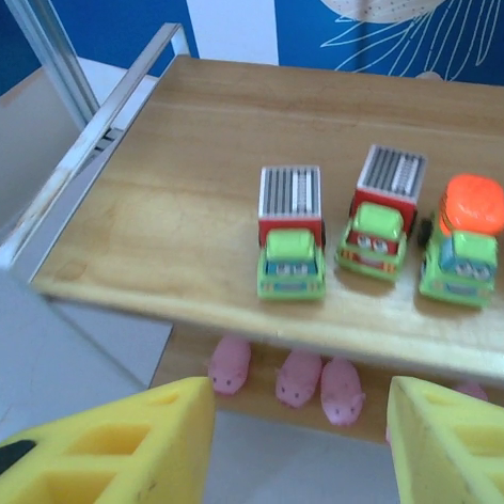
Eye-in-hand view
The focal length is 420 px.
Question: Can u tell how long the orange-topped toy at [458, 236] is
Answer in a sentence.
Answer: I'd say 5.5 centimeters.

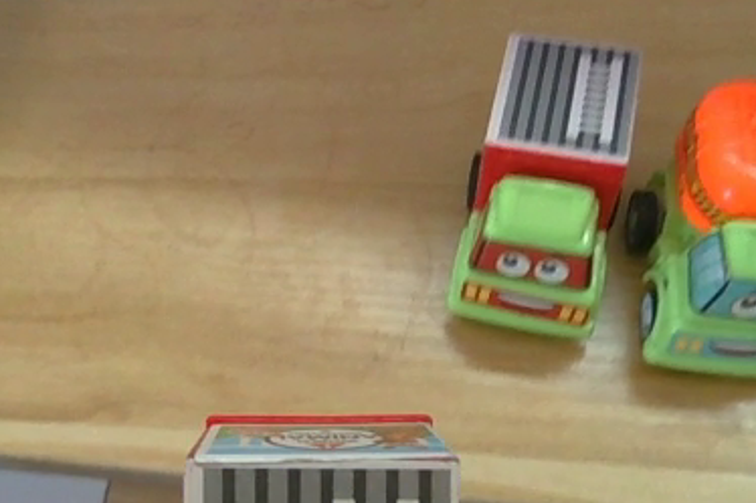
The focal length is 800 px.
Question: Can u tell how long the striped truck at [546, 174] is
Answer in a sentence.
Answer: I'd say 5.7 centimeters.

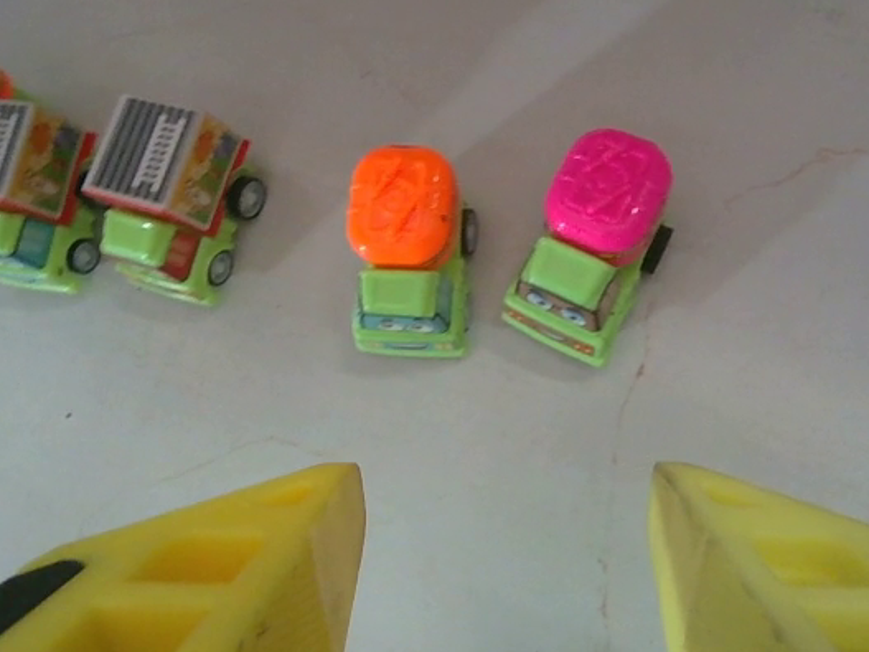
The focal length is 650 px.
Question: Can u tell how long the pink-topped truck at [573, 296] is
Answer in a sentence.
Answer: I'd say 5.4 centimeters.

